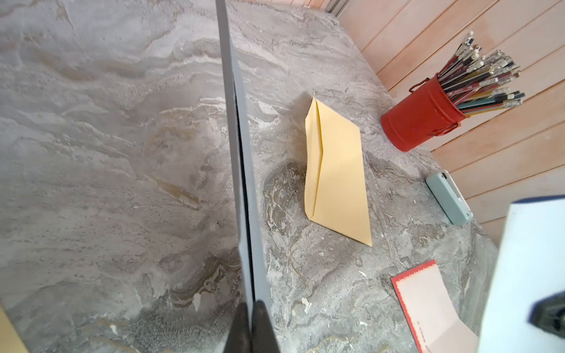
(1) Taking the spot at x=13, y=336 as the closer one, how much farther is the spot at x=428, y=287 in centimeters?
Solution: 25.7 cm
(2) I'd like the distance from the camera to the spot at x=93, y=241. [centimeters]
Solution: 17.2 cm
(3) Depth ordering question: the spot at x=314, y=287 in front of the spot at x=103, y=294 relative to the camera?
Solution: no
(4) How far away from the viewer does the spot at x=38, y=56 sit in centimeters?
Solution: 19.9 cm
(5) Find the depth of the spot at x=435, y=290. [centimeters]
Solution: 39.4 cm
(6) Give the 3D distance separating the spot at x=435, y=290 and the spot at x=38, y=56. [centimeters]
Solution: 56.4 cm
